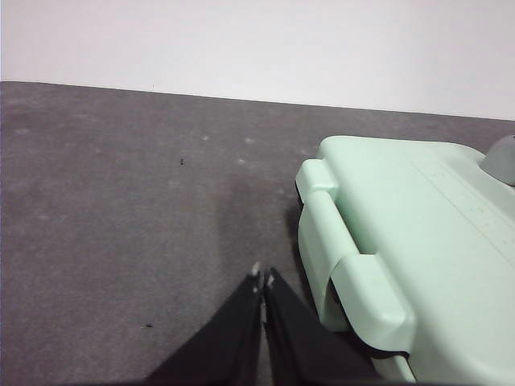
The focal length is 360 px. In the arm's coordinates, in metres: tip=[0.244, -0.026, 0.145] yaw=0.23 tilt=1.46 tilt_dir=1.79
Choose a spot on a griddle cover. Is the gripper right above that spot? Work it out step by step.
Griddle cover: pixel (418, 233)
Spot straight below the gripper: below the image
Error right in the image ~ 0.097 m
Error up in the image ~ 0.092 m
Image right, in the arm's axes = (cos(yaw), sin(yaw)) = (cos(0.23), sin(0.23)) = (0.974, 0.228)
Image up, in the arm's axes = (-sin(yaw), cos(yaw)) = (-0.228, 0.974)
Move = error right * image right + error up * image up = 0.097 * (0.974, 0.228) + 0.092 * (-0.228, 0.974) = (0.074, 0.112) m
Goal = tip + move = (0.244, -0.026) + (0.074, 0.112) = (0.318, 0.086) m
Distance to move = sqrt(0.074**2 + 0.112**2) = 0.134 m
Lined up (within 0.02 m)? 0.134 >= 0.02, so no
